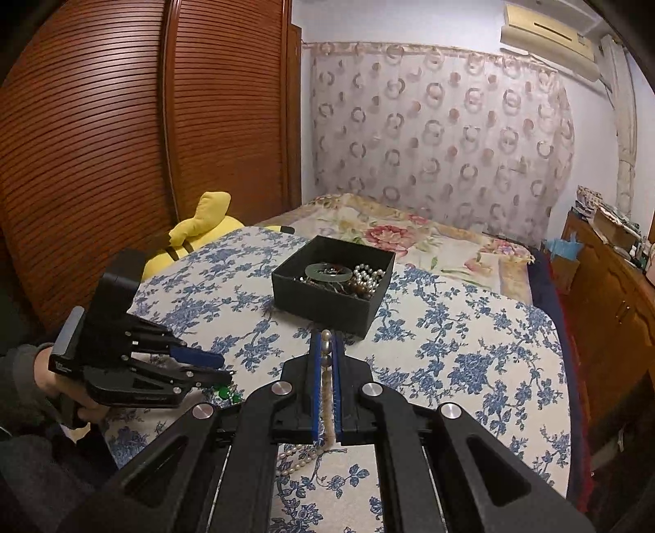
In the real scene, the point at (335,248) and the point at (392,83) are separated by 1.980 m, point to point.
The distance between the lens and the point at (276,433) is 0.064 m.
Of the point at (335,248) and the point at (309,136), nearest the camera position is the point at (335,248).
The camera is separated from the point at (392,83) by 1.554 m.
The scene depth at the point at (186,296) is 0.355 m.
